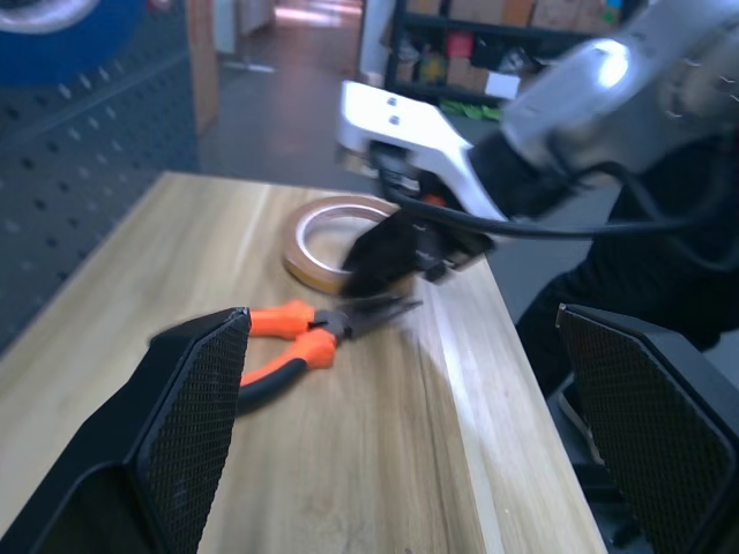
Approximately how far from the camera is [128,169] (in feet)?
1.256

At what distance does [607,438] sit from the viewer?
0.084 meters

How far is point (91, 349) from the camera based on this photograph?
0.815 feet

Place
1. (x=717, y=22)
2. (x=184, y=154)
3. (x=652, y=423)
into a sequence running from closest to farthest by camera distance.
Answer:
(x=652, y=423), (x=717, y=22), (x=184, y=154)

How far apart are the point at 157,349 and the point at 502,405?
22.8 centimetres

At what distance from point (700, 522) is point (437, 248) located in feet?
0.648

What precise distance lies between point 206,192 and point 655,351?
39.6cm

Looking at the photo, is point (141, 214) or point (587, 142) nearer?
point (587, 142)

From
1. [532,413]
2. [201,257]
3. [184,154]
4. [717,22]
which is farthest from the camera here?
[184,154]

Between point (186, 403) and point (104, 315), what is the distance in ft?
0.785

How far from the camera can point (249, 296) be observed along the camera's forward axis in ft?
0.985

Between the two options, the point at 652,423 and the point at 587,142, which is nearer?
the point at 652,423

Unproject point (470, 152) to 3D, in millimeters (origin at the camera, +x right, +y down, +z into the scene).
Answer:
(56, -69, 250)

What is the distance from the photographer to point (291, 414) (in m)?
0.236

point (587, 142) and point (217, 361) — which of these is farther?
point (587, 142)

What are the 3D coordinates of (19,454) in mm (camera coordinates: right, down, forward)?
(-155, 78, 199)

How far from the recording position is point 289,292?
311mm

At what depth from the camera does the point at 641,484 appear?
7.4 centimetres

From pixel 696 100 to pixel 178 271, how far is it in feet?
1.014

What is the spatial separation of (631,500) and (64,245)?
33.3 cm

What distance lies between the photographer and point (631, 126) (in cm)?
21.7

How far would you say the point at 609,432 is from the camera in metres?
0.083

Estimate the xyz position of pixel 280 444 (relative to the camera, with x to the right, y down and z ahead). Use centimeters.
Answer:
(-4.3, 8.1, 22.1)
